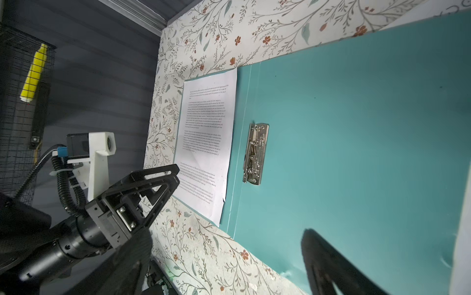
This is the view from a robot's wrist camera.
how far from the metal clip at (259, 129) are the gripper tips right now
21.5 cm
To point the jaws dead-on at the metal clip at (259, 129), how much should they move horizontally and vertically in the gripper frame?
right 5.9 cm and down 2.1 cm
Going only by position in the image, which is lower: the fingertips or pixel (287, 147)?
the fingertips
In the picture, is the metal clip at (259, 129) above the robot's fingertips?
yes
